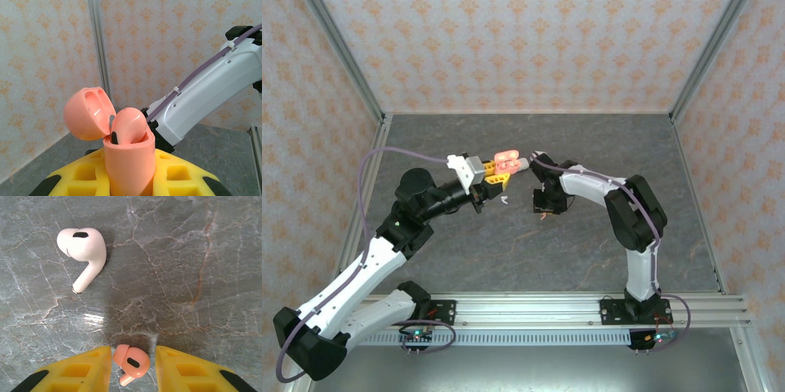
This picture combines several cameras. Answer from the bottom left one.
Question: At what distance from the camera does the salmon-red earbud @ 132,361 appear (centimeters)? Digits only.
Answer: 8.7

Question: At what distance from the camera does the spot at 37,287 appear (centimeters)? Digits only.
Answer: 9.4

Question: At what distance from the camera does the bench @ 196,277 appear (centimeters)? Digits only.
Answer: 7.5

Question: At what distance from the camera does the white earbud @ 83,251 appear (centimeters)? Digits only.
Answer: 6.7

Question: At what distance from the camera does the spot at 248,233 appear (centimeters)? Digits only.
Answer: 6.4

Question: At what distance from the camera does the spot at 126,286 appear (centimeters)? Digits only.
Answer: 8.3

